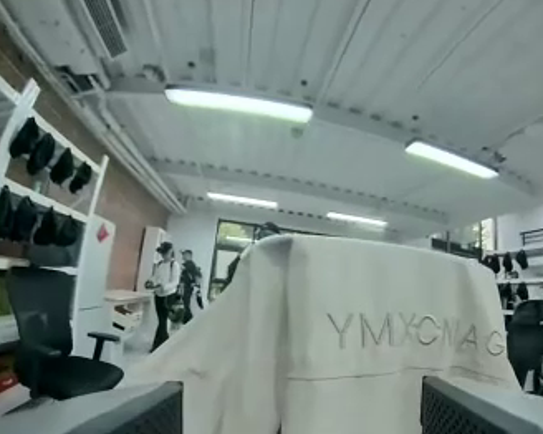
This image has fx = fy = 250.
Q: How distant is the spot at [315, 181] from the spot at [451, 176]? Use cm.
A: Looks like 219.0 centimeters.
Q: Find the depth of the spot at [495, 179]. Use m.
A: Roughly 2.569 meters from the viewpoint.
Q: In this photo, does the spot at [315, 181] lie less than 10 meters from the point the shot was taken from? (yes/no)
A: Yes.
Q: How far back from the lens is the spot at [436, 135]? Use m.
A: It's about 2.477 meters away.
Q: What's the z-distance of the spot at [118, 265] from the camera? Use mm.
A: 3661 millimeters, roughly.
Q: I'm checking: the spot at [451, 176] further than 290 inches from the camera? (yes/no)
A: No.
